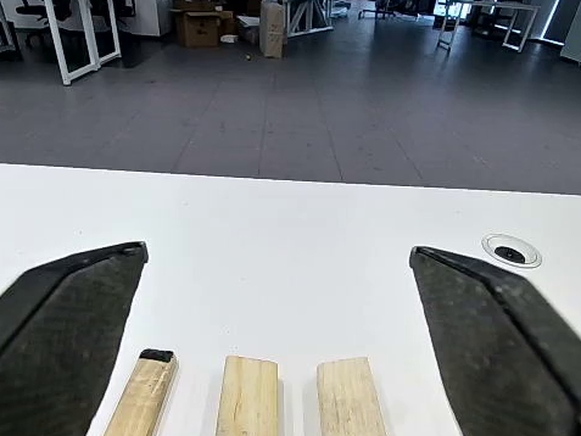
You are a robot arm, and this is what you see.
pixel (443, 216) range from camera: 458 millimeters
Distance (pixel (152, 227), pixel (85, 288)): 347 millimeters
pixel (152, 227) depth from viewpoint: 400 millimeters
true distance pixel (137, 363) to pixel (123, 266): 193 millimeters
